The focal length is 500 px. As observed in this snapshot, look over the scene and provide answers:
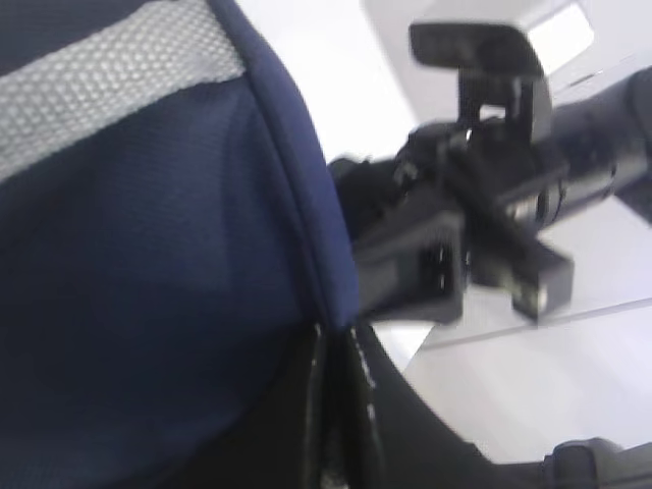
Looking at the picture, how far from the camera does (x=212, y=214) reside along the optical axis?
10.7 cm

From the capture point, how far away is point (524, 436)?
3.360 ft

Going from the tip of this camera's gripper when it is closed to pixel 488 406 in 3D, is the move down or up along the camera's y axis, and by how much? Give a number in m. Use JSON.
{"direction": "down", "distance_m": 0.336}

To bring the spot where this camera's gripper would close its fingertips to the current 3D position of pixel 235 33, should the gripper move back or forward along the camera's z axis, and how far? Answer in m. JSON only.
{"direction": "back", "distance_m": 0.022}

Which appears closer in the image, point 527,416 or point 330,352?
point 330,352

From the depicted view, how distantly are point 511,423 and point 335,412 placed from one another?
105.6cm

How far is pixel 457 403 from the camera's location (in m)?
1.068

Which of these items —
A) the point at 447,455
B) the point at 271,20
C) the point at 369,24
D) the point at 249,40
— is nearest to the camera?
the point at 447,455

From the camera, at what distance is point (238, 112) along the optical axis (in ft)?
0.336

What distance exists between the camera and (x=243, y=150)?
0.105m

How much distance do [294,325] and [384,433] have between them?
0.156 feet

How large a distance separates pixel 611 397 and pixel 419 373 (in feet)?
1.181

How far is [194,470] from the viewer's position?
64mm

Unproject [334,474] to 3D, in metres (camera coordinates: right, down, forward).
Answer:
(0.002, 0.049, 0.100)

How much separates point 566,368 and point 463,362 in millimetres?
191

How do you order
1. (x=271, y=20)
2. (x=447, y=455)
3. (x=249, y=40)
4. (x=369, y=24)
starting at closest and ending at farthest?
1. (x=447, y=455)
2. (x=249, y=40)
3. (x=271, y=20)
4. (x=369, y=24)

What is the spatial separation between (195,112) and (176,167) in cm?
1.2

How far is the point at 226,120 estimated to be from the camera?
0.336ft

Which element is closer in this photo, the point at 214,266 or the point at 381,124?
the point at 214,266

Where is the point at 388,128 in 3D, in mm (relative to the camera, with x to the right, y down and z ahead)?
(97, -153, 773)

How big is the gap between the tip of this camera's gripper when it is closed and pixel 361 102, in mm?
647

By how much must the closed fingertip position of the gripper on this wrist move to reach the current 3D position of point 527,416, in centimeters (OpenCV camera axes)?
(39.9, 34.3, 88.7)

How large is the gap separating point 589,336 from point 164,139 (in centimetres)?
98.0

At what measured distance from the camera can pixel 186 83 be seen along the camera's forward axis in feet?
0.327

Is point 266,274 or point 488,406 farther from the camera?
point 488,406

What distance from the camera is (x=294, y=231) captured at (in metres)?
0.109

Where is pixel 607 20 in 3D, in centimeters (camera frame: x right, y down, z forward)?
(37.9, -27.9, 68.1)
